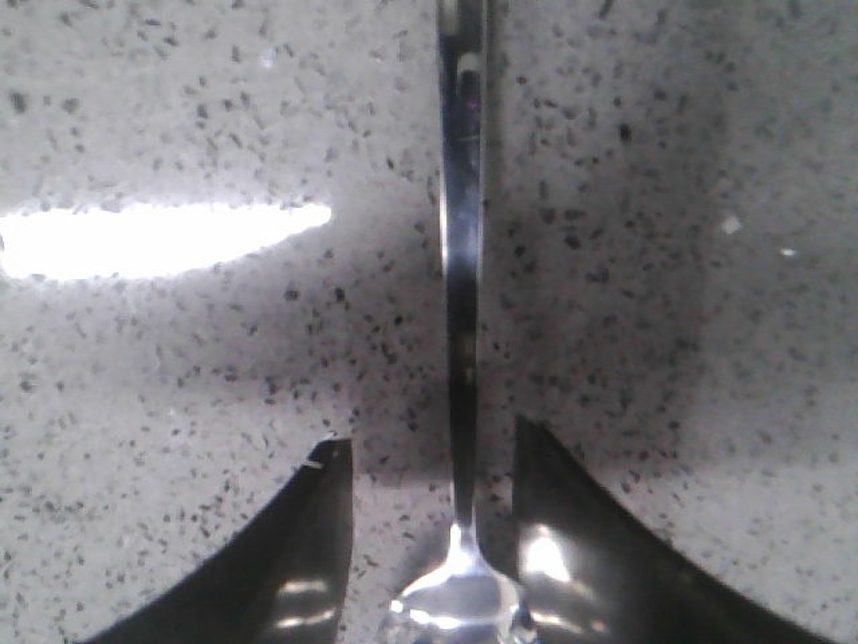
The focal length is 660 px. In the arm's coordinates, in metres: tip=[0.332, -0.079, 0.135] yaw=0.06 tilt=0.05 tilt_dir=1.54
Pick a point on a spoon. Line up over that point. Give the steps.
Spoon: at (463, 337)
Spot straight below the gripper: (439, 431)
Gap right in the picture ~ 0.004 m
Gap up in the picture ~ 0.021 m
Picture right, in the arm's axes = (cos(yaw), sin(yaw)) = (cos(0.06), sin(0.06)) = (0.998, 0.060)
Picture up, in the arm's axes = (-sin(yaw), cos(yaw)) = (-0.060, 0.998)
Move = gap right * picture right + gap up * picture up = 0.004 * (0.998, 0.060) + 0.021 * (-0.060, 0.998) = (0.003, 0.021) m
Target = tip + move = (0.332, -0.079) + (0.003, 0.021) = (0.335, -0.058) m
Length of the move = sqrt(0.003**2 + 0.021**2) = 0.021 m
Lined up before moving (within 0.02 m)? 0.021 >= 0.02, so no
